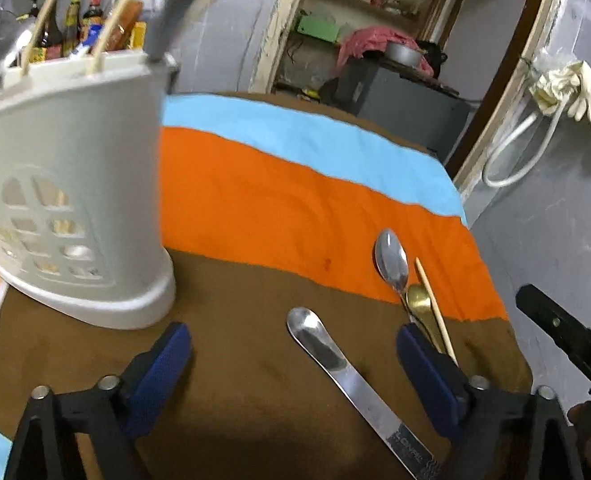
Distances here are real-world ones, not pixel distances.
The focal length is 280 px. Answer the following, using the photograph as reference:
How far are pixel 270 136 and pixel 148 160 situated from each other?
0.792ft

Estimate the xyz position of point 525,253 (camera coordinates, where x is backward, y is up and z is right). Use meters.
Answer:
(-0.594, -0.032, 0.670)

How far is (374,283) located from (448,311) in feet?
0.25

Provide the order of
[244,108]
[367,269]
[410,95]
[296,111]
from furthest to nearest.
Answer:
[410,95]
[296,111]
[244,108]
[367,269]

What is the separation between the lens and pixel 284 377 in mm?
131

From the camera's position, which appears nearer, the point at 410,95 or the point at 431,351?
the point at 431,351

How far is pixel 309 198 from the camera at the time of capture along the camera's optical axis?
255mm

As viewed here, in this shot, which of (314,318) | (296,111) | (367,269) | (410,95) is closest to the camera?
(314,318)

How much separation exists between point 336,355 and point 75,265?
14.5cm

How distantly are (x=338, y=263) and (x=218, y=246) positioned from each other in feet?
0.30

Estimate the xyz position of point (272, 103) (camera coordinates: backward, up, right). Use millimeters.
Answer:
(-389, 211, -36)

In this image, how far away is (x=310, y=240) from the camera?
8.59 inches

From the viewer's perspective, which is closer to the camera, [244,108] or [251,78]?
[244,108]

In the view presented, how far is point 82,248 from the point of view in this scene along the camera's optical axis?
0.285 ft

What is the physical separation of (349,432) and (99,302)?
0.15m

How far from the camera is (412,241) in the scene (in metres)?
0.26

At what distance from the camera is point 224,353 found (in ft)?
0.44

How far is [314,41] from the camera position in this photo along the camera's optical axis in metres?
1.52

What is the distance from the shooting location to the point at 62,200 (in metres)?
0.07

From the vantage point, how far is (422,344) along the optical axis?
0.09 meters

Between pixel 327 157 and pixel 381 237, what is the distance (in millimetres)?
139

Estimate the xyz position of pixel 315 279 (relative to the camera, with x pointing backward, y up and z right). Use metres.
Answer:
(-0.191, -0.028, 0.014)

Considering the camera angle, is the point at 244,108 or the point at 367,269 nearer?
the point at 367,269
